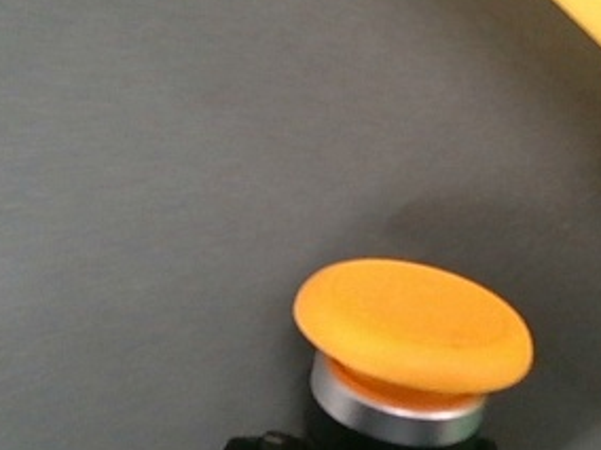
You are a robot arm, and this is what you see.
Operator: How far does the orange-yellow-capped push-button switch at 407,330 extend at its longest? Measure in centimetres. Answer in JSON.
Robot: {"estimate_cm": 3.9}
